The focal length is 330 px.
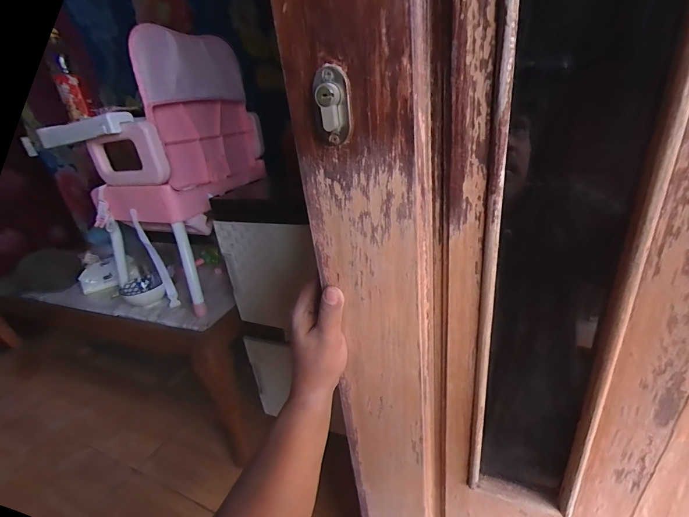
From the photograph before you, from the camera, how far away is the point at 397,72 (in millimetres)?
227

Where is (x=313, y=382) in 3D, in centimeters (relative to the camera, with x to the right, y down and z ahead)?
(-3.2, 12.8, 34.2)

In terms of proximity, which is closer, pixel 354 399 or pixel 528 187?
pixel 354 399

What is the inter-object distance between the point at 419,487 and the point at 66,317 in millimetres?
1152

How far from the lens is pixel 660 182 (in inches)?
7.82

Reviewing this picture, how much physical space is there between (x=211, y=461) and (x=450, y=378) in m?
0.84

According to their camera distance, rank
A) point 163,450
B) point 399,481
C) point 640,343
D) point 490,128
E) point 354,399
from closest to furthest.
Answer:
point 490,128, point 640,343, point 354,399, point 399,481, point 163,450

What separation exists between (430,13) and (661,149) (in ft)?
0.53

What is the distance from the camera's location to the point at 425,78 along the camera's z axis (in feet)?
0.75

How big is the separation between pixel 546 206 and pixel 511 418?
0.39 metres

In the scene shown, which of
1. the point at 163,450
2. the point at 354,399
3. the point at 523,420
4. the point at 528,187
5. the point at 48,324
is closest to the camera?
the point at 354,399

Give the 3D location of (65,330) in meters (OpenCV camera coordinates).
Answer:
(-0.916, 0.236, 1.081)

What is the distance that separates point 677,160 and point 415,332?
8.57 inches

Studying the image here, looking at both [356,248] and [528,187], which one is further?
[528,187]

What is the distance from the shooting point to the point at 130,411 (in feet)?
3.38

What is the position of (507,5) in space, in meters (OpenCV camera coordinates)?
(0.093, -0.145, 0.189)

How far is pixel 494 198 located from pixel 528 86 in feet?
1.10

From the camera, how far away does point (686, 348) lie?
0.23 meters

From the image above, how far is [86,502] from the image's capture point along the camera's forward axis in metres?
0.81

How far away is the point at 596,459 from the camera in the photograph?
0.992 ft

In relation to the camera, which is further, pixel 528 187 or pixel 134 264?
pixel 134 264

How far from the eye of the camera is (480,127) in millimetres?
227

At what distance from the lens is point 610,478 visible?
305 millimetres
